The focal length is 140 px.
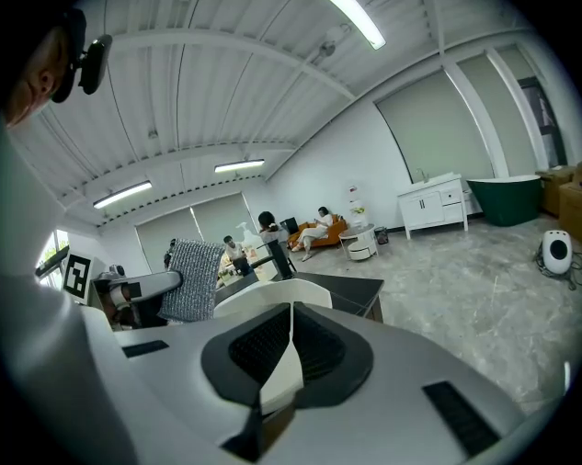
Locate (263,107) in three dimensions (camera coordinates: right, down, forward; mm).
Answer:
(-466, -2101, 1844)

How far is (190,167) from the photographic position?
8.377 feet

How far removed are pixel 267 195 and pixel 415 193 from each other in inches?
176.40

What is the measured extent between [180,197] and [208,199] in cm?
83.0

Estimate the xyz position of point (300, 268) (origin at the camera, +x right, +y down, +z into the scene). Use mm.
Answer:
(188, 747, 2793)

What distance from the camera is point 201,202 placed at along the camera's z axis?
12.473 ft

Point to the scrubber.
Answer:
[190,278]

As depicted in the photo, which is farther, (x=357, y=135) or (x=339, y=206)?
(x=339, y=206)

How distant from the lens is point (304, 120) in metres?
2.618

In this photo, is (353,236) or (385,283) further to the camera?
(353,236)

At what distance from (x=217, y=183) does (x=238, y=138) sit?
6.683 ft

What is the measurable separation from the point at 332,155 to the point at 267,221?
2372 millimetres

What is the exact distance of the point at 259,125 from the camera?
225.5 centimetres

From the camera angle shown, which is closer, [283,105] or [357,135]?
[283,105]

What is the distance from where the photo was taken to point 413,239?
5.970 feet

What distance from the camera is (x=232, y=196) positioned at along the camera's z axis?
4.410 meters

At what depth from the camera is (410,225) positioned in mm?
1816

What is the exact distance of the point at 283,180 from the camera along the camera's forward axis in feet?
14.386
